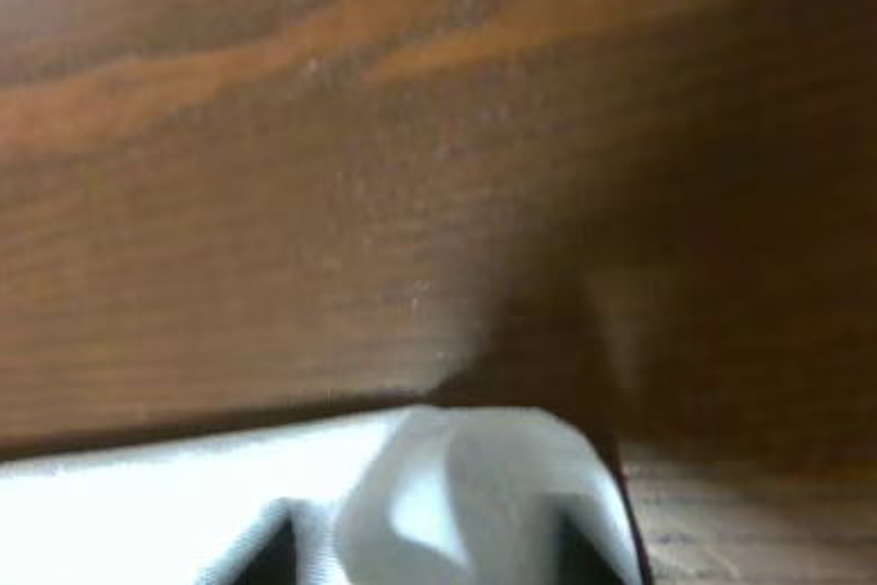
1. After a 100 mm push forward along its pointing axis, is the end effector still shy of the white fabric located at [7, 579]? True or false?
False
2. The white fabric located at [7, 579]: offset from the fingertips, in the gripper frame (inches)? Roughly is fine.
Left 4 in, down 3 in, forward 2 in
